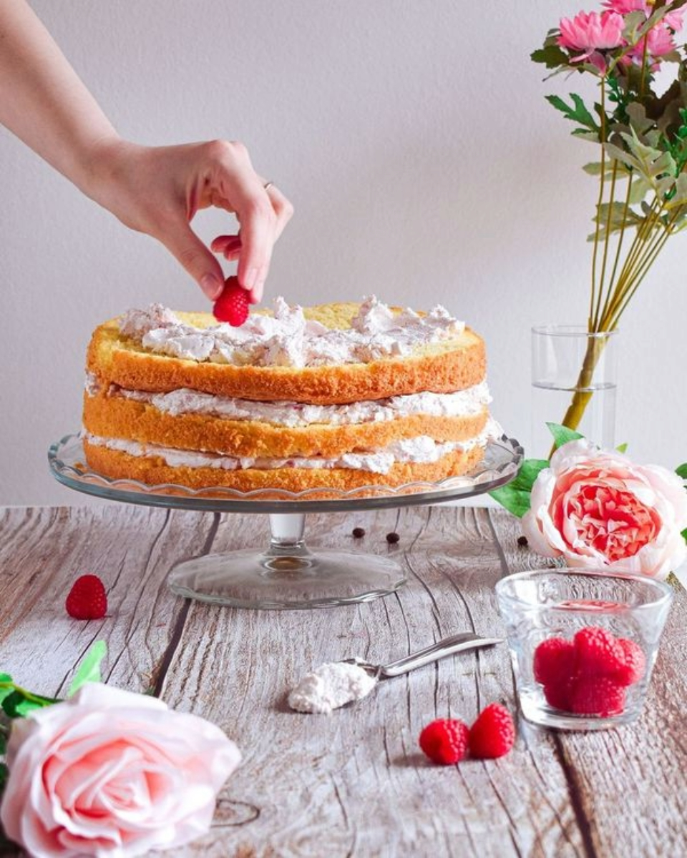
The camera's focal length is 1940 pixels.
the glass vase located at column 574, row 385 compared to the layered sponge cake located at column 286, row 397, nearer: The layered sponge cake.
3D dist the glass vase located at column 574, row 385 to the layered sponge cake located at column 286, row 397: 12.1 in.
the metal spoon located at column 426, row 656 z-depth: 38.2 in.
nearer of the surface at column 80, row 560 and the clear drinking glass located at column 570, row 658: The clear drinking glass located at column 570, row 658.
